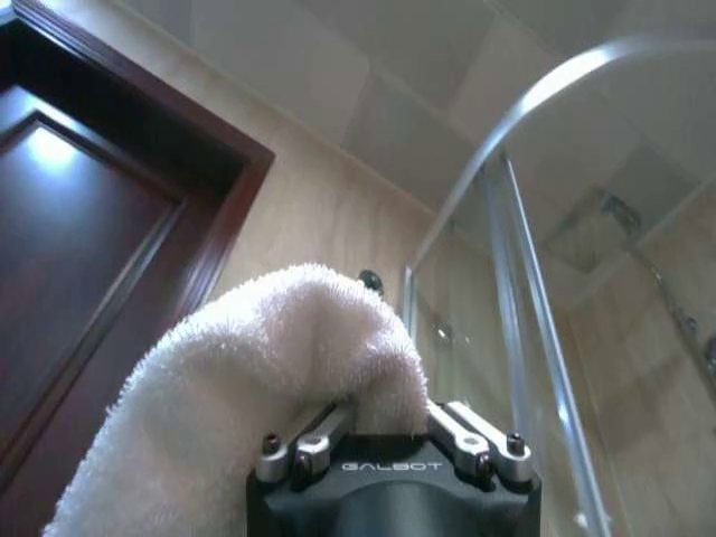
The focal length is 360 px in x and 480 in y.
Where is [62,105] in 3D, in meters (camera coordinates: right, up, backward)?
(-0.857, 0.361, -1.038)

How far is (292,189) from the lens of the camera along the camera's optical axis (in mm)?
1194

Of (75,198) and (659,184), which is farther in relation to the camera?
(659,184)

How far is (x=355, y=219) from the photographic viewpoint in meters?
1.262

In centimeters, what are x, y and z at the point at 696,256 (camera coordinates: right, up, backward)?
(109.6, 4.1, -118.1)

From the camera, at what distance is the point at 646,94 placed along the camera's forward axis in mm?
1066

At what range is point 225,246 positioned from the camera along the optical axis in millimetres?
959

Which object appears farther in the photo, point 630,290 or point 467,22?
point 630,290

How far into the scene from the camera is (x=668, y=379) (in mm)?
1121

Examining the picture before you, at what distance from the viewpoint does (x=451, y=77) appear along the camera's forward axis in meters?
1.203

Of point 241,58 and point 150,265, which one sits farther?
point 241,58

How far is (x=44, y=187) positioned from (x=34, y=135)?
4.99 inches

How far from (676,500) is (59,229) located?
1.737 meters

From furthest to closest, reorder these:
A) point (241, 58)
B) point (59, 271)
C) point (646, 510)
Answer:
point (241, 58), point (646, 510), point (59, 271)

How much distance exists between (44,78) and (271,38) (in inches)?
25.76

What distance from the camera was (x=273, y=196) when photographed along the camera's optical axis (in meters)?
1.139

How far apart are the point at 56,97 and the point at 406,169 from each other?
110.7 cm

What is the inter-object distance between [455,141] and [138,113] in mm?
1014

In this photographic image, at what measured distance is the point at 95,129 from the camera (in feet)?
3.460

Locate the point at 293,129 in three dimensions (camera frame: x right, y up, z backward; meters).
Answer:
(-0.251, 0.404, -1.355)

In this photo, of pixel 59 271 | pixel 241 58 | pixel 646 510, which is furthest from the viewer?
pixel 241 58

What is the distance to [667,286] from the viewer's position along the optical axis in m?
1.226

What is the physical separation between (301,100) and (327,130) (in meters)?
0.122
